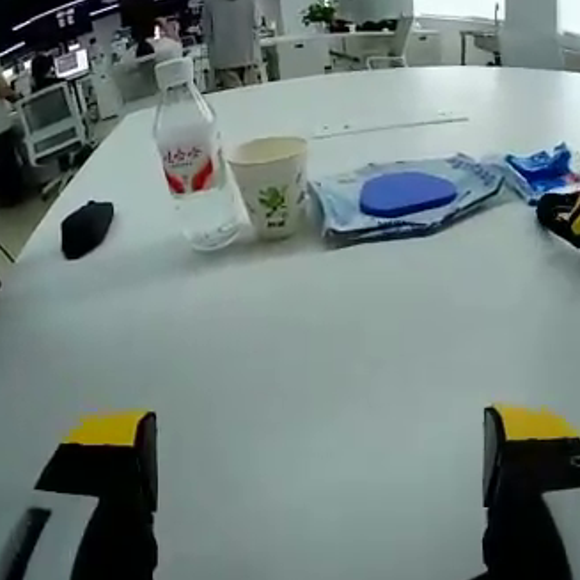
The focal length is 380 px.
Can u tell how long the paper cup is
I'd put the paper cup at 95 mm.
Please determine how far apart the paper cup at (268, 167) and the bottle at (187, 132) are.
They're about 74 mm apart.
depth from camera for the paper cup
302 mm.
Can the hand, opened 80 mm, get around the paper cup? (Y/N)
Y
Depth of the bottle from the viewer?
Looks like 279 mm.
